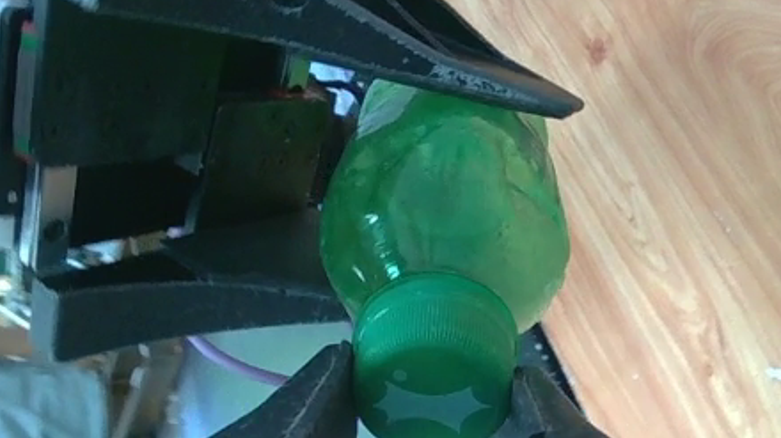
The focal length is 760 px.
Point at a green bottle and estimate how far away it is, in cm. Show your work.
Pixel: (442, 220)
Endpoints: (322, 245), (549, 304)
Apparent size = √((549 - 322)² + (304 - 245)²) = 235 px
True size ≈ 5.4 cm
Distance = focal length · true size / apparent size = 760 · 5.4 / 235 = 17.5 cm
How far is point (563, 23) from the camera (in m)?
0.441
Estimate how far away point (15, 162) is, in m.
0.174
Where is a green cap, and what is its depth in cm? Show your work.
Pixel: (437, 334)
Endpoints: (355, 363), (515, 363)
Apparent size = 515 - 355 = 160 px
True size ≈ 2.8 cm
Distance = focal length · true size / apparent size = 760 · 2.8 / 160 = 13.3 cm
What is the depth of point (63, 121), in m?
0.167
